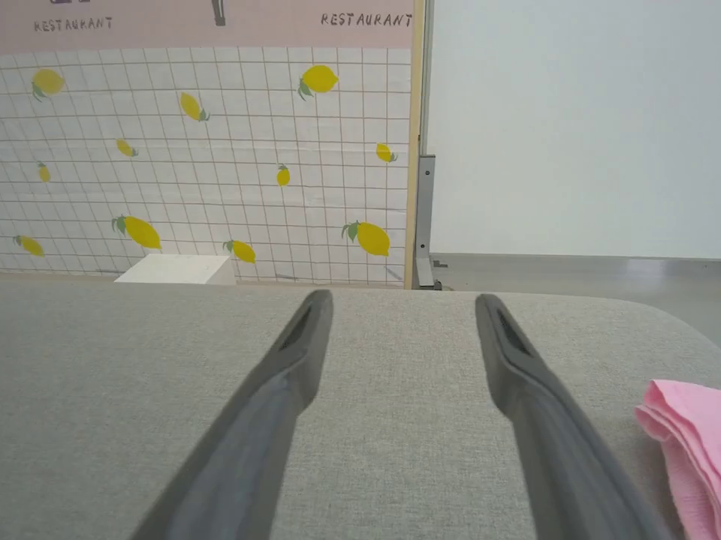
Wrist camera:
- Of the point at (470, 247) and the point at (257, 223), which lies nearer to the camera?
- The point at (257, 223) is in front.
- Given the point at (311, 509) and the point at (221, 43), return the one farther from the camera.
- It's the point at (221, 43).
- From where this photo was taken, how far away is the point at (203, 415)?
- 10.8 inches or so.
- Nearer to camera: the point at (103, 498), or the point at (447, 286)?
- That would be the point at (103, 498).
